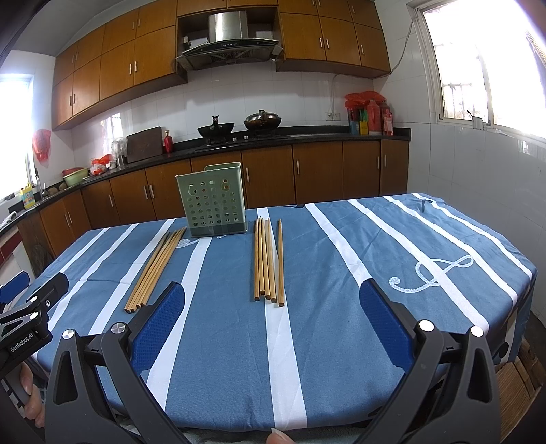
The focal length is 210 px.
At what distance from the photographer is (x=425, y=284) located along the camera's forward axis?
0.797 feet

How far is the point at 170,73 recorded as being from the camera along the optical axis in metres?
1.266

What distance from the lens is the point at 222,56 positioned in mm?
1383

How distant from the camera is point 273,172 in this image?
1.552 meters

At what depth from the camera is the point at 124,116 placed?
1.614 m

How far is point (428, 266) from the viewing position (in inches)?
10.88

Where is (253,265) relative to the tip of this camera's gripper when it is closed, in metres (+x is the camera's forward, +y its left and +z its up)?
(0.211, 0.033, -0.035)

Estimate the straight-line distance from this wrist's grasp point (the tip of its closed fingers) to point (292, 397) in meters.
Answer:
0.123

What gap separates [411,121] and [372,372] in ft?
6.902

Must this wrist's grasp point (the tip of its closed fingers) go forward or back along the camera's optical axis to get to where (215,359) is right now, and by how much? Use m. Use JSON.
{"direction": "forward", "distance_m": 0.054}

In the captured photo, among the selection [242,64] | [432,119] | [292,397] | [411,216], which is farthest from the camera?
[242,64]

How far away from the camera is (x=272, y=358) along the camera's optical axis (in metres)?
0.184

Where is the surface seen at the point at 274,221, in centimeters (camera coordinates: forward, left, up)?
(49.6, -0.3, 0.2)

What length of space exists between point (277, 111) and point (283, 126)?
16.6 cm

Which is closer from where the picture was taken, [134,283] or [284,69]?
[134,283]

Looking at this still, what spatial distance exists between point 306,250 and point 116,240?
0.500 meters

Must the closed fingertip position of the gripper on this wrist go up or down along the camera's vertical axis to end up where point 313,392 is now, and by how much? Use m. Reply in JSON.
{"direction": "down", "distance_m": 0.119}

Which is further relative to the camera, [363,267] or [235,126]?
[235,126]

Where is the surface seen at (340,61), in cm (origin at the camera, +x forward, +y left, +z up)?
(142.7, -60.7, 144.8)

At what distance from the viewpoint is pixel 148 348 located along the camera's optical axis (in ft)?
0.211

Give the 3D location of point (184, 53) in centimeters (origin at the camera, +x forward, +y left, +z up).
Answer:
(116.2, 70.8, 134.1)

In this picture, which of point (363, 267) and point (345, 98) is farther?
point (345, 98)

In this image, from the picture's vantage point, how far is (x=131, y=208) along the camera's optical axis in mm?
1459

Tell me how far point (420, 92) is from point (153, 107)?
2541 mm

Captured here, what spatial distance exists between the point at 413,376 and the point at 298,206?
538mm

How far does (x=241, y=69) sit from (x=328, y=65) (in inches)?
33.16

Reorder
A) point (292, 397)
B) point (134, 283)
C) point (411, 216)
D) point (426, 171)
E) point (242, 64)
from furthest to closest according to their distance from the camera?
point (242, 64), point (426, 171), point (411, 216), point (134, 283), point (292, 397)
